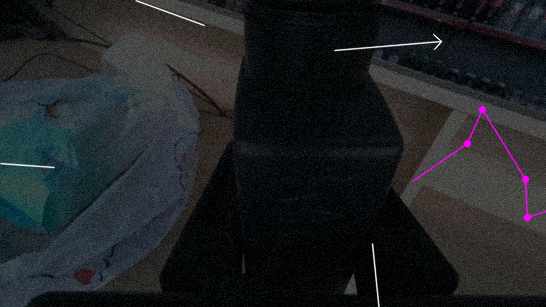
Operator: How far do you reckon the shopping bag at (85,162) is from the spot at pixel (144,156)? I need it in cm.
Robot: 4.7 centimetres
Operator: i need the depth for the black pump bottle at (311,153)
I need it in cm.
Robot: 5.5 centimetres
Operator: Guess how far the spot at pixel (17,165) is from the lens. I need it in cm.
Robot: 21.3 centimetres
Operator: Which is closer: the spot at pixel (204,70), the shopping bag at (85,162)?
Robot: the shopping bag at (85,162)
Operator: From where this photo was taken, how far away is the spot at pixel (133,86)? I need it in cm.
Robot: 34.6 centimetres
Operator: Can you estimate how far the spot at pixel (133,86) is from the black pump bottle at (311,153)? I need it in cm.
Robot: 35.5 centimetres
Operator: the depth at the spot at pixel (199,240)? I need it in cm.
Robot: 7.3 centimetres
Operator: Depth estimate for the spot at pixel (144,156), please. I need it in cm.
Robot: 25.3 centimetres
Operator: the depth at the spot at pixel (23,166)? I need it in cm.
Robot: 21.4 centimetres
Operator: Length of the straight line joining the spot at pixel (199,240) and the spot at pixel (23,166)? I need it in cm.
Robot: 22.5 centimetres
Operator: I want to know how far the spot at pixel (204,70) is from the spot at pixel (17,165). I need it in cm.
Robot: 45.5 centimetres
